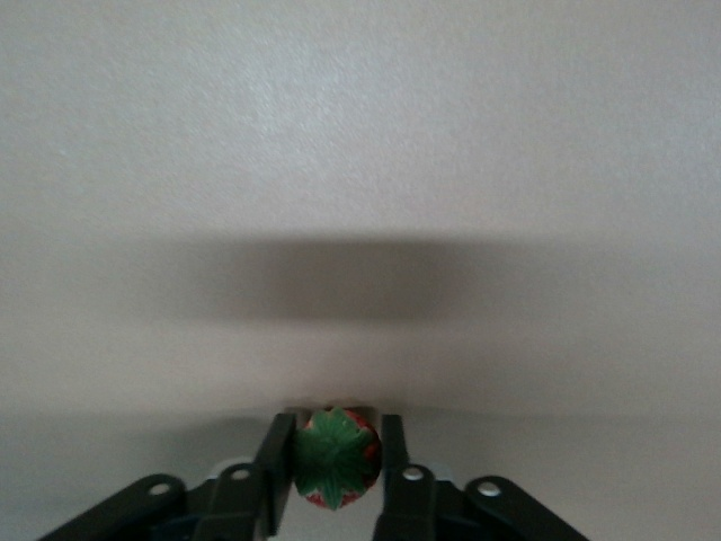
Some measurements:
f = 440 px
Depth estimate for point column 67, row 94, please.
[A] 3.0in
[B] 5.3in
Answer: B
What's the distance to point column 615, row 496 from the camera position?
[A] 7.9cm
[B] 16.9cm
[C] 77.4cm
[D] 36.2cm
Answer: B
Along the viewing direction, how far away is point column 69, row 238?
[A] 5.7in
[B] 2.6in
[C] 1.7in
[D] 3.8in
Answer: A
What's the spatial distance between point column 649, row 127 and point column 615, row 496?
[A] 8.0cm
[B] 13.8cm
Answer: B
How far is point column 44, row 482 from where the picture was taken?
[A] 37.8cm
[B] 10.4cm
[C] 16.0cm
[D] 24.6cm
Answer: C
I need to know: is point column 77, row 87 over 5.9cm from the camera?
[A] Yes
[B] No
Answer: A
